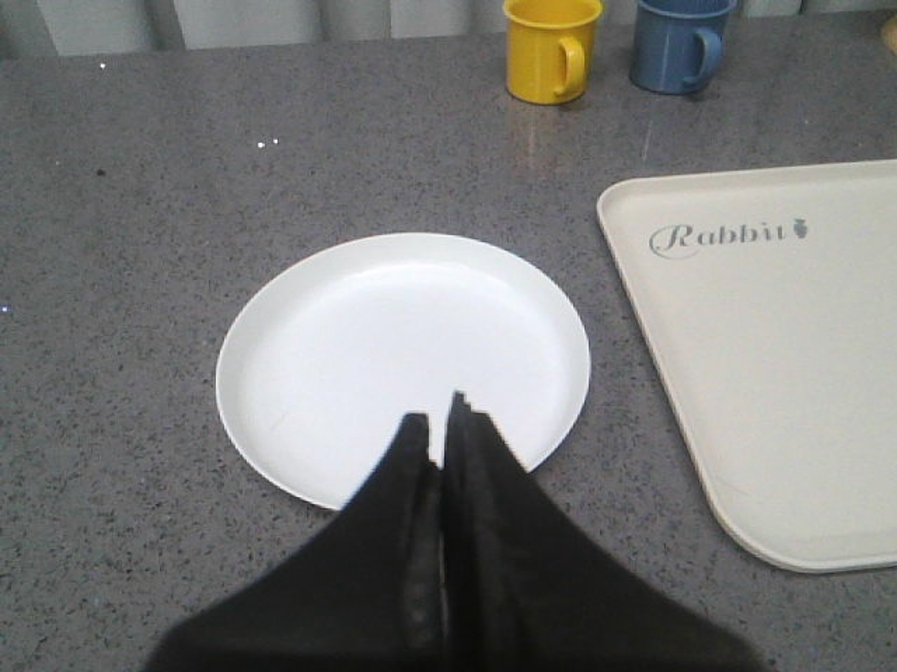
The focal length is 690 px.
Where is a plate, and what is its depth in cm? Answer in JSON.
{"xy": [369, 332], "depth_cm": 38.0}
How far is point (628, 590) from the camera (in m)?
0.069
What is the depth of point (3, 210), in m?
0.475
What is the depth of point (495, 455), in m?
0.100
